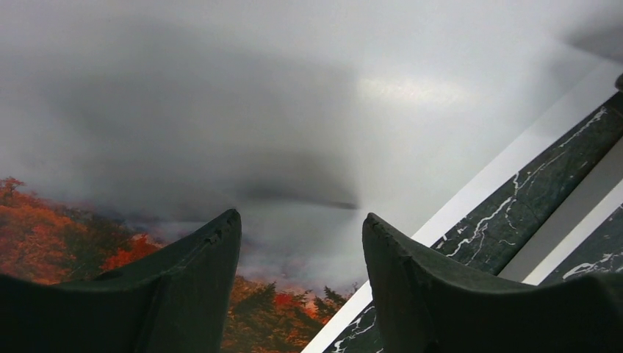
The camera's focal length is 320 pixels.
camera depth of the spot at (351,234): 17.1 centimeters.
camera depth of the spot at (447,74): 12.4 centimeters.
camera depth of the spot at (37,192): 12.9 centimeters.
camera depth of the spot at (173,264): 8.3 centimeters.
